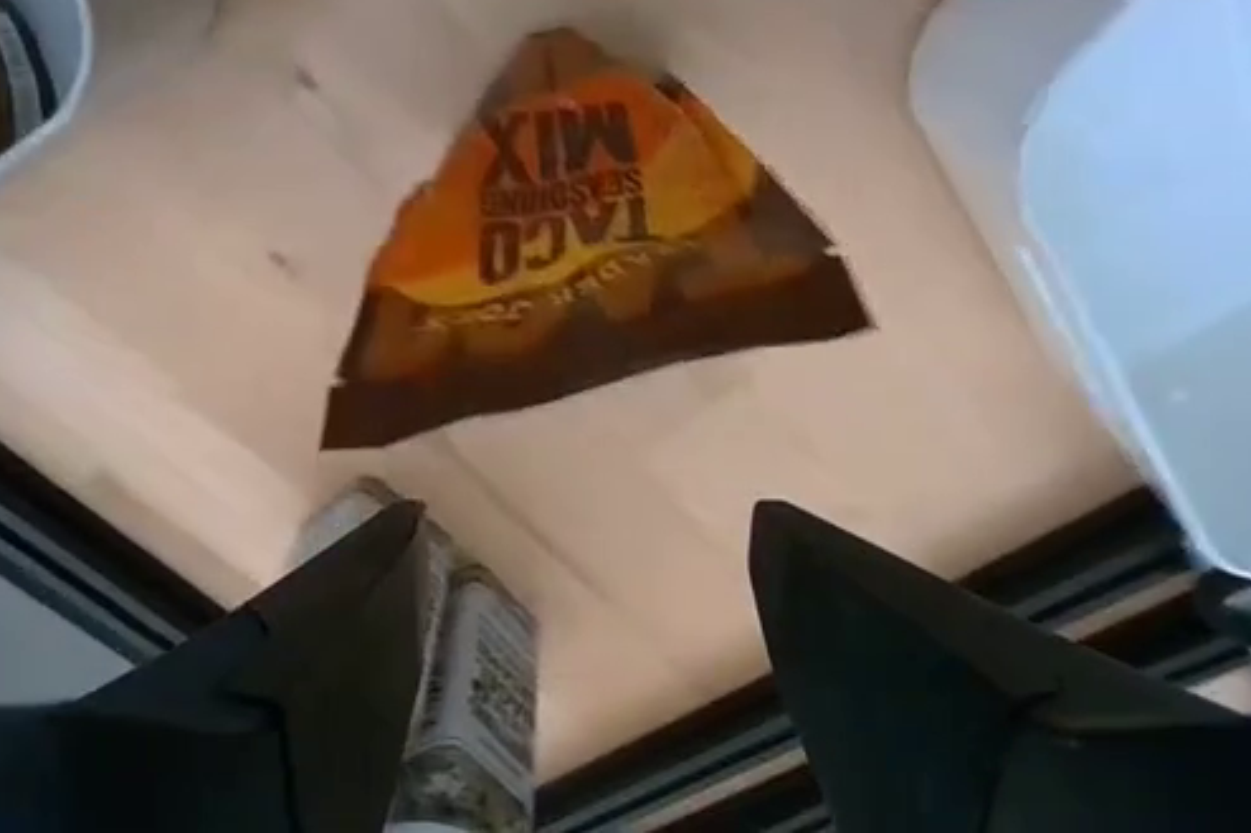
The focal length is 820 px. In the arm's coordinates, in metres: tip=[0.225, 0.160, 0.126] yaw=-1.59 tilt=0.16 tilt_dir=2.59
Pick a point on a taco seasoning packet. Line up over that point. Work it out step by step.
Taco seasoning packet: at (603, 251)
Where the gripper would land: (606, 230)
Offset right in the image ≈ 0.000 m
Offset up in the image ≈ 0.025 m, after correcting for the viewing angle (in raw pixels, the point is below the landing spot)
Image right, in the arm's axes = (cos(yaw), sin(yaw)) = (cos(-1.59), sin(-1.59)) = (-0.019, -1.000)
Image up, in the arm's axes = (-sin(yaw), cos(yaw)) = (1.000, -0.019)
Move = offset right × image right + offset up × image up = 0.000 × (-0.019, -1.000) + 0.025 × (1.000, -0.019) = (0.025, 0.000) m
Target = tip + move = (0.225, 0.160) + (0.025, 0.000) = (0.250, 0.160) m
Length of the move = √(0.025² + 0.000²) = 0.025 m
Lined up before moving (within 0.02 m)? 0.025 ≥ 0.02, so no
